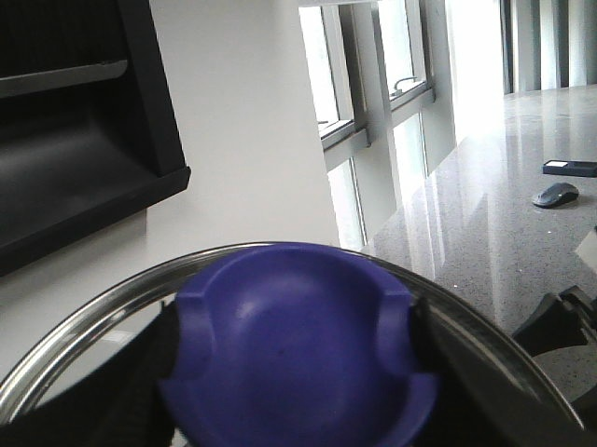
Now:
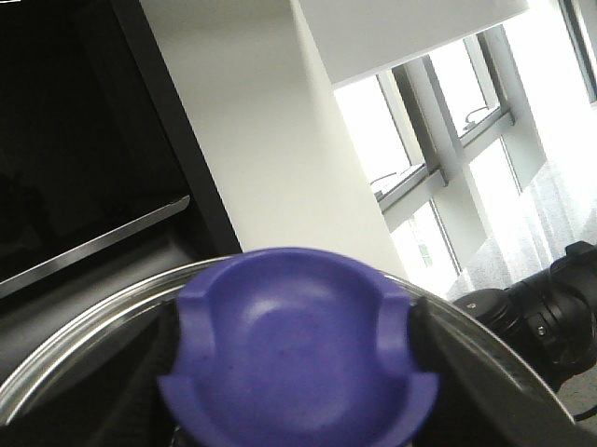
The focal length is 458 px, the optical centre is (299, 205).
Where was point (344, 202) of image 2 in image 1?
[291, 128]
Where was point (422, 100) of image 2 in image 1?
[362, 53]
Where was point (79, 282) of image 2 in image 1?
out of view
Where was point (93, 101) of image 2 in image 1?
out of view
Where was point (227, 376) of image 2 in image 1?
moved
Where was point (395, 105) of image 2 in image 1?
[335, 50]
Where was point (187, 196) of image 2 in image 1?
[125, 62]
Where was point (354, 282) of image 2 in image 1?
moved
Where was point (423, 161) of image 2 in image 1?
[352, 117]
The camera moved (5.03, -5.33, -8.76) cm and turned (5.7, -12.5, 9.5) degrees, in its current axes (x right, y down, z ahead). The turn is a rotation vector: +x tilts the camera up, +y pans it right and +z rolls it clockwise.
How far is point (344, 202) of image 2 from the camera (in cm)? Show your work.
In image 1: (291, 128)
Lens distortion: small
Corrected for the turn = (291, 128) rotated by (-5.7, 12.5, -9.5) degrees = (382, 167)
Parallax in x = 382 - 344 = 38 px
Pixels from centre = 382 - 299 = 83 px
Depth = (focal length * move right - pixels from centre * move ahead) / parallax = (458 * 5.03 - 83 * (-8.76)) / 38 = (2303.74 - (-727.08)) / 38 = 3030.82 / 38 = 79.8 cm
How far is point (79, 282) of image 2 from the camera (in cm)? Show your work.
In image 1: out of view, so can't triangulate
Estimated depth: about 47.0 cm
